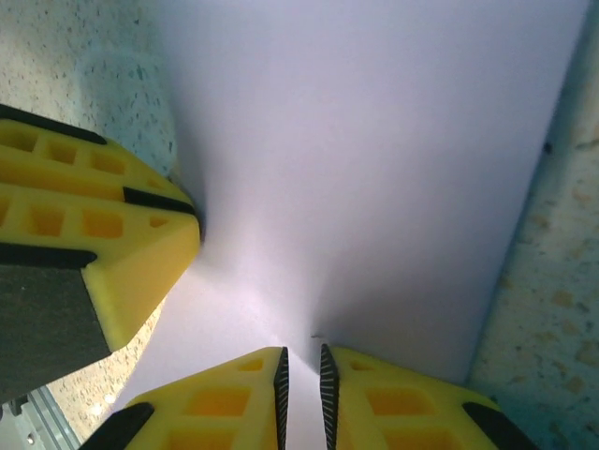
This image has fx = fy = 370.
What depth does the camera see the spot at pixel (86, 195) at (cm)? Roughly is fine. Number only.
10

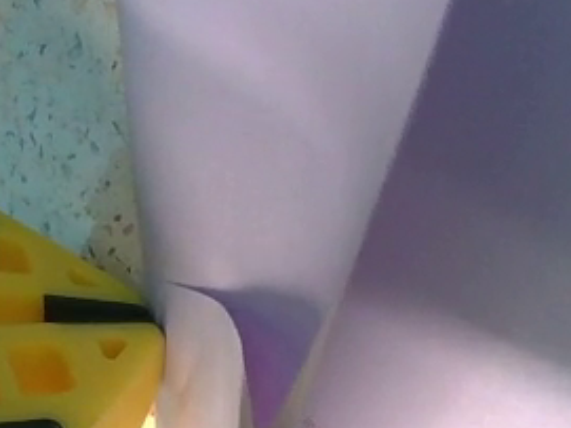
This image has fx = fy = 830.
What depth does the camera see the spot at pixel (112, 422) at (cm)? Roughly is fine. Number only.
13

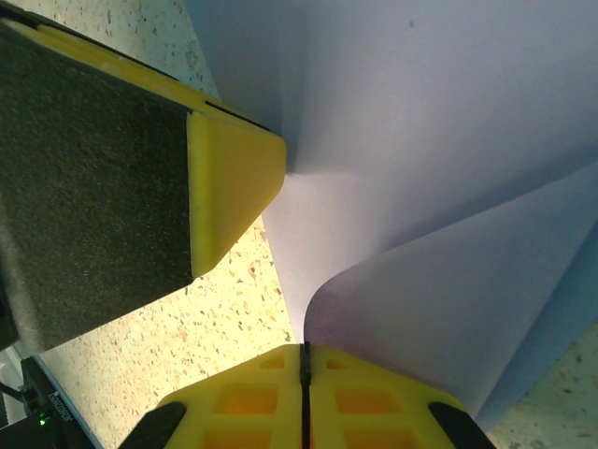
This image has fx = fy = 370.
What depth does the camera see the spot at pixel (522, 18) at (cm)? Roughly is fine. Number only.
7

